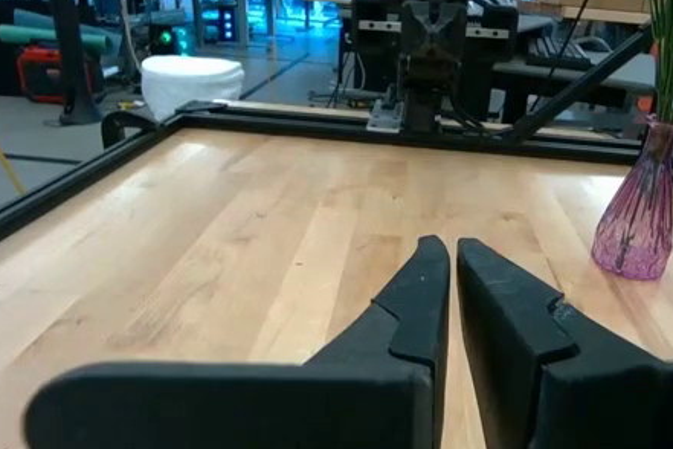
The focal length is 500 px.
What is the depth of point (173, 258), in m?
0.428
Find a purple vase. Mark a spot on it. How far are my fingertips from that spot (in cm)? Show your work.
Where the fingertips would meet: pixel (454, 271), depth ~ 11.0 cm
Purple vase: pixel (634, 234), depth ~ 45.4 cm
Ahead = object depth - fingertip depth = 45.4 - 11.0 = 34.4 cm
Right of the fingertips ~ 19.8 cm
Down from the fingertips ~ 2.7 cm
Distance = sqrt(ahead**2 + right**2 + down**2) = sqrt(34.4**2 + 19.8**2 + 2.7**2) = 39.8 cm
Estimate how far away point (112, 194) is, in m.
0.531
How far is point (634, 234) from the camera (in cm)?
45.4
